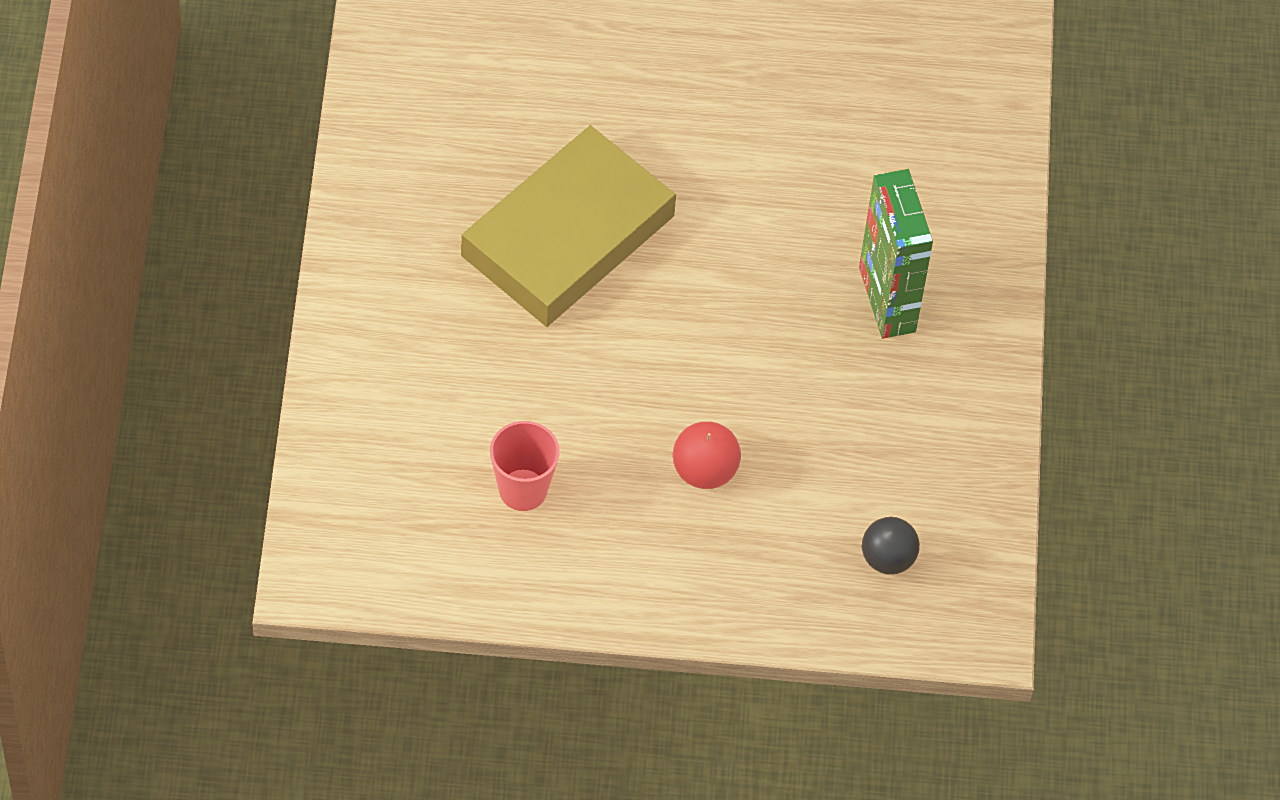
From the lens, the box seen at (x=568, y=225) is about 4.3 m away.
In this photo, of pixel (x=495, y=472) and pixel (x=141, y=64), the more distant one is pixel (x=141, y=64).
From the viewpoint of this photo, the ball seen at (x=890, y=545) is 4.2 m away.
Judging by eye, the cup seen at (x=524, y=463) is 4.2 m from the camera.
Judging by eye, pixel (x=575, y=217) is 4.4 m from the camera.
The vector from the cup seen at (x=524, y=463) to pixel (x=141, y=64) has a length of 0.9 m.
